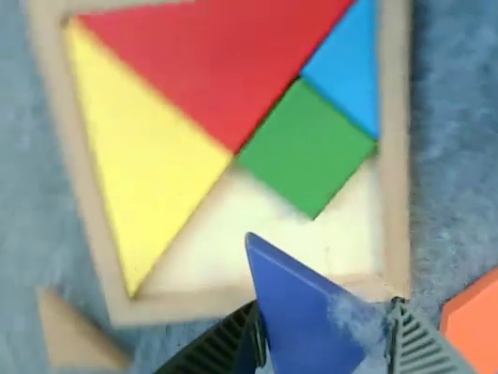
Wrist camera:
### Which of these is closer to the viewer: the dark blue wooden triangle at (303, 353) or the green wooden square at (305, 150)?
The dark blue wooden triangle

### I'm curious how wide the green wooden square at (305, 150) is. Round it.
0.03 m

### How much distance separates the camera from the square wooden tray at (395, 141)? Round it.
0.14 m

